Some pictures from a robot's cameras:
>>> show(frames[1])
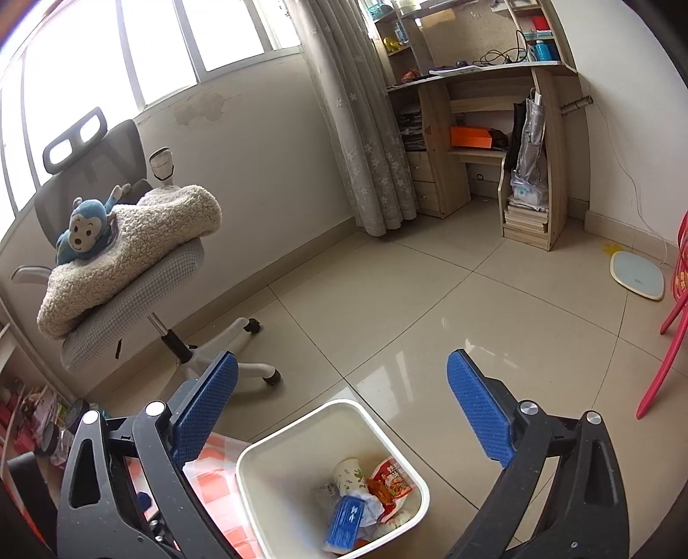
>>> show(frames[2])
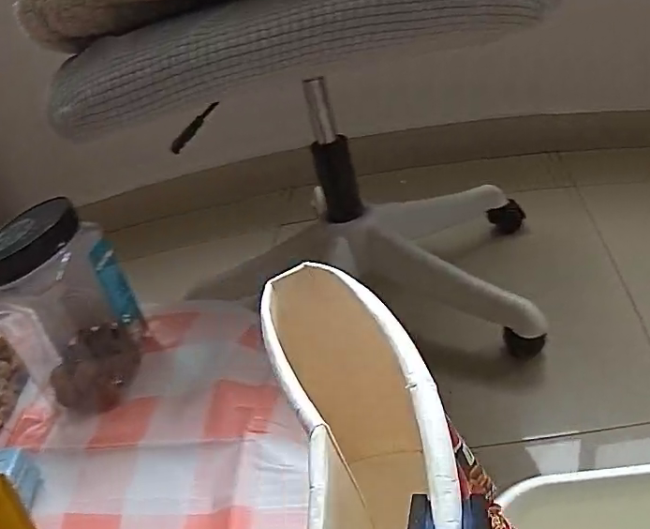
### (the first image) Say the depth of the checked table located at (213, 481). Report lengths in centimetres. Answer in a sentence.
The camera is 29.4 cm from the checked table located at (213, 481).

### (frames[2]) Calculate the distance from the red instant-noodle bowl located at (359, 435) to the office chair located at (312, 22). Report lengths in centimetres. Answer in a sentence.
It's about 34.9 cm.

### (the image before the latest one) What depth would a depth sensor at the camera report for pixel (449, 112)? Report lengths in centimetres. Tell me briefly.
Roughly 108.5 cm.

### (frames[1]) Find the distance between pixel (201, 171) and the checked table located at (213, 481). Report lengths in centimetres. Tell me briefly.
About 115.0 cm.

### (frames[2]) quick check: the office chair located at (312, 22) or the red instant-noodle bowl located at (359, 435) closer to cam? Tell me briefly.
Going with the red instant-noodle bowl.

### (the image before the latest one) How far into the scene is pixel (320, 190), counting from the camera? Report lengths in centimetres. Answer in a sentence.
I'd estimate 131.4 cm.

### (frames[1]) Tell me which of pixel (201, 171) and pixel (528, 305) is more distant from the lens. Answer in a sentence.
I think pixel (201, 171).

